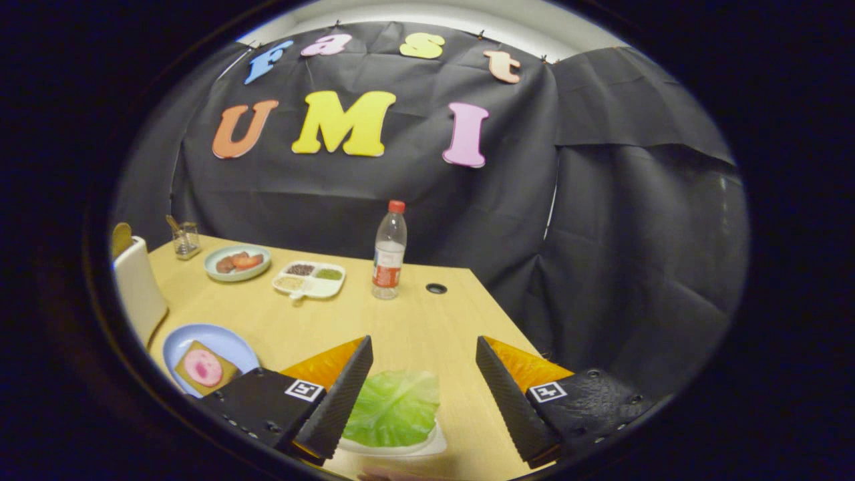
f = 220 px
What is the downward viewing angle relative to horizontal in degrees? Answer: 16 deg
